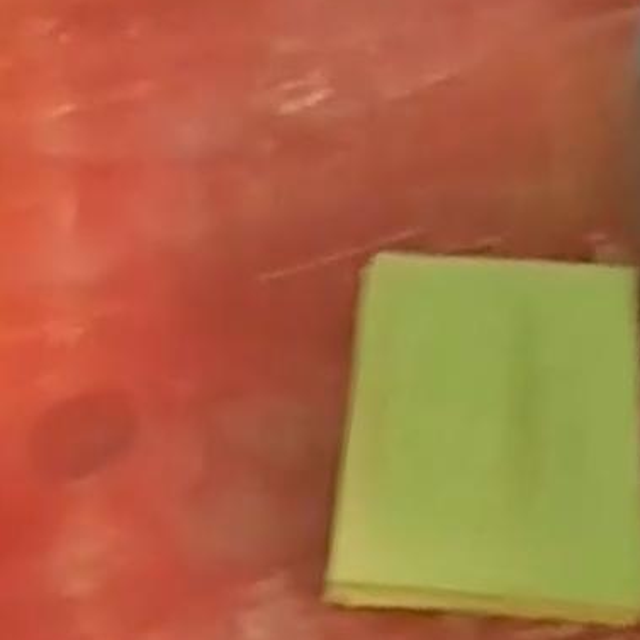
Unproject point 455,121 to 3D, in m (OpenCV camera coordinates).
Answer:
(0.068, -0.099, 0.652)

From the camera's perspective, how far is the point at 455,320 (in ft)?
1.874

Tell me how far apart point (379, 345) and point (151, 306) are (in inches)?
4.36

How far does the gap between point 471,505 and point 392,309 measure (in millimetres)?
97

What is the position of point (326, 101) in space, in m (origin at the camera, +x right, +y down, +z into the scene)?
(0.003, -0.112, 0.666)

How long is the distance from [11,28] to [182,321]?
0.221m

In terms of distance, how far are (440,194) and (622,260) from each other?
0.092 m

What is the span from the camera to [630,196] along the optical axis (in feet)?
1.999

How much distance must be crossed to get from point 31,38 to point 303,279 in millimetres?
222

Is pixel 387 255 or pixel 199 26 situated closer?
pixel 387 255

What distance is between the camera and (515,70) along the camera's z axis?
26.40 inches

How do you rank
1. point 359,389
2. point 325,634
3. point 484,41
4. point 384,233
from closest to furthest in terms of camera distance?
point 325,634, point 359,389, point 384,233, point 484,41

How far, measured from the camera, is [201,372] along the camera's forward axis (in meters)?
0.578

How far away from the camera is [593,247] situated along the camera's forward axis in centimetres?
59.4

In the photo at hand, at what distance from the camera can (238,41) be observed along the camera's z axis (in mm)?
700

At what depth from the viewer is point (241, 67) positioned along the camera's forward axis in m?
0.686

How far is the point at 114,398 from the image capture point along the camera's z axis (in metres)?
0.573

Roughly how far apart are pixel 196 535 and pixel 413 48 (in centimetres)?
29.4

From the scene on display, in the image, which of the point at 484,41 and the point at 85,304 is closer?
the point at 85,304

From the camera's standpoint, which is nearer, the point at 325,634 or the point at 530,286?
the point at 325,634

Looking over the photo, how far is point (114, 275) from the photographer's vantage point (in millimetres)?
612

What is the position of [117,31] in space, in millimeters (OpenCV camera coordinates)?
(-110, -157, 706)

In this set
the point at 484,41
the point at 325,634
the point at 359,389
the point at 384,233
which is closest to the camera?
the point at 325,634
